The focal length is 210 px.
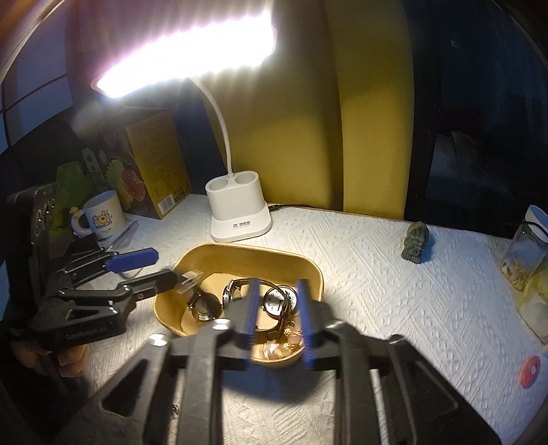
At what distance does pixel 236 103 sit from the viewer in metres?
0.28

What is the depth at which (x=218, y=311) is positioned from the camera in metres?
0.22

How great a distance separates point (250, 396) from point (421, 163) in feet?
1.20

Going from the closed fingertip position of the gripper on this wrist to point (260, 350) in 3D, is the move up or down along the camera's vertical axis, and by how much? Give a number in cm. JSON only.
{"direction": "down", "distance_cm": 8.5}

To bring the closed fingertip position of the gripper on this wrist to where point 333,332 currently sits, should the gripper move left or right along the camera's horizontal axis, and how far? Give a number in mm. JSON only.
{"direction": "right", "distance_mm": 21}

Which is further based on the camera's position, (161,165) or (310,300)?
(161,165)

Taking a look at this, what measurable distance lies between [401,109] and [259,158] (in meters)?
0.24

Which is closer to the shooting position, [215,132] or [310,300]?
[310,300]

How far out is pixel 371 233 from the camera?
0.986ft

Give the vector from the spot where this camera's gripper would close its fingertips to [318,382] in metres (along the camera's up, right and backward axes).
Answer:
(-0.107, 0.037, -0.026)

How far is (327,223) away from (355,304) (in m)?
0.15

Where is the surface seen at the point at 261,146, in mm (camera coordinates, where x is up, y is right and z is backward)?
(135, -26, -324)

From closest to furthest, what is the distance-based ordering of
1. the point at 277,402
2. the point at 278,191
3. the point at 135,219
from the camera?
1. the point at 277,402
2. the point at 278,191
3. the point at 135,219

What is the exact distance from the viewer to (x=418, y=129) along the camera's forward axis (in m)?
0.21

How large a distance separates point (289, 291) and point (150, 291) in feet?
0.48

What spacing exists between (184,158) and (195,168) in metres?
0.04

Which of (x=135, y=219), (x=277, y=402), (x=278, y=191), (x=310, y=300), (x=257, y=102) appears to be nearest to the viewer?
(x=310, y=300)

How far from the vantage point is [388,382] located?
0.175ft

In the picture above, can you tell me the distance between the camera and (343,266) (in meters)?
0.26

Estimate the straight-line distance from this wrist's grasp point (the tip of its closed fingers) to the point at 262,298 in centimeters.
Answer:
11.3

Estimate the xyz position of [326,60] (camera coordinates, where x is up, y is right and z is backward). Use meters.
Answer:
(0.227, 0.066, -0.210)

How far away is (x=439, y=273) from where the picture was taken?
21.7cm

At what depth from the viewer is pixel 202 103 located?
13.60 inches

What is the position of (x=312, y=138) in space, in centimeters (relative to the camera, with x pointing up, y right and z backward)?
(13.8, 5.4, -29.6)

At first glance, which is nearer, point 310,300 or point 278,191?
point 310,300

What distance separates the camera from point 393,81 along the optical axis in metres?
0.17

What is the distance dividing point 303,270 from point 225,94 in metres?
0.28
